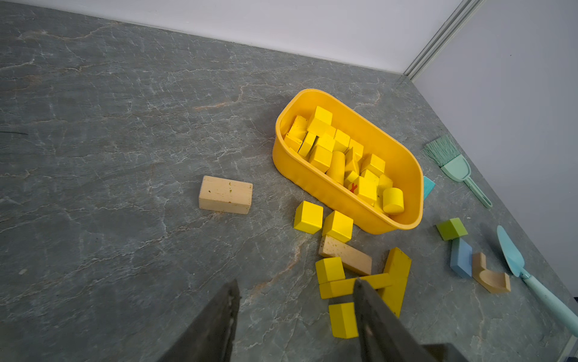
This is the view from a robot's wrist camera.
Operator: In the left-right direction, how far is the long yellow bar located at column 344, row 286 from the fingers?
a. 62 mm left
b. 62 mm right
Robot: b
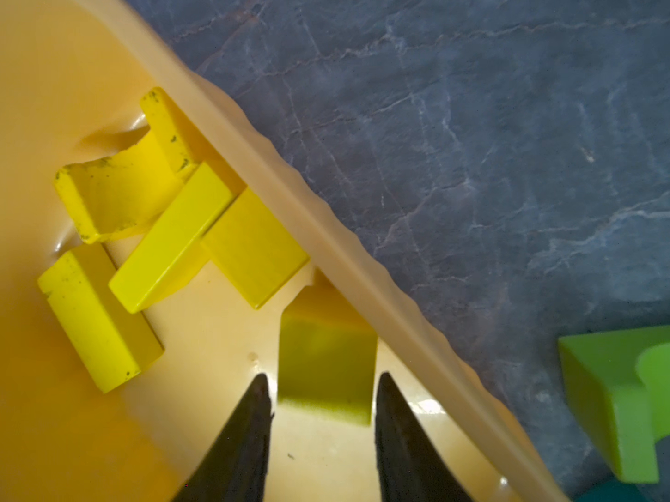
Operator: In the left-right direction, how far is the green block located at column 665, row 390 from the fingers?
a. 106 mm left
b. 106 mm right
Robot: b
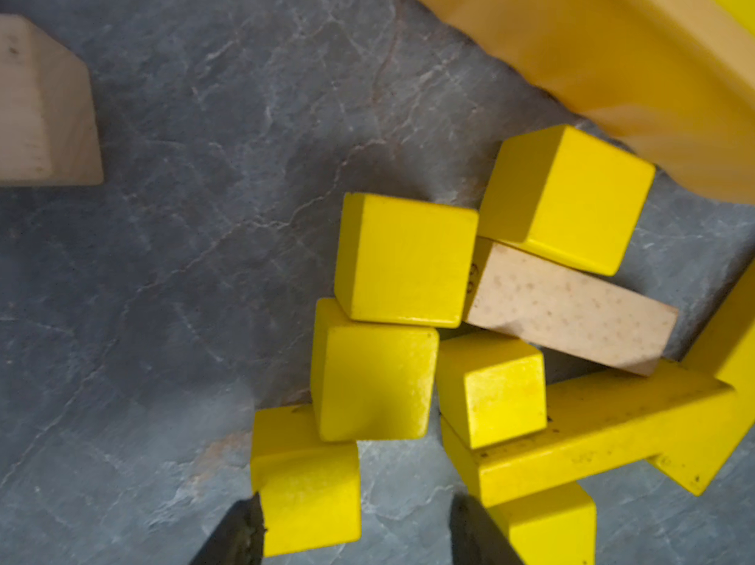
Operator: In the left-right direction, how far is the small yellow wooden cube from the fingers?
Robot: 11 mm left
